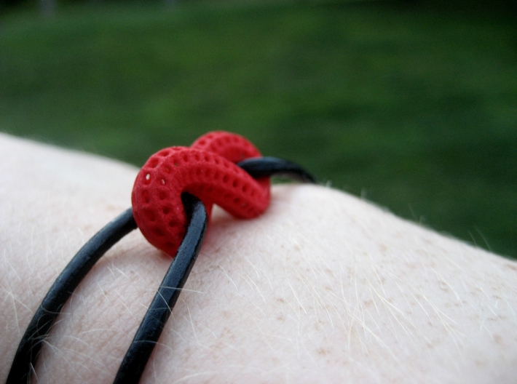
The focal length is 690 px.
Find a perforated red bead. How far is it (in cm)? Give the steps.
Location: (197, 181)
Opposite edges: (133, 213), (260, 155)
Size in the image = √((260 − 133)² + (213 − 155)²) = 140 px
Physical size ≈ 2.0 cm
Distance = focal length × physical size ÷ size in the image = 690 × 2.0 ÷ 140 = 9.9 cm
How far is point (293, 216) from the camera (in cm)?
10.9
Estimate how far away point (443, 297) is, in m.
0.09
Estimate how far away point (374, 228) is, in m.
0.11
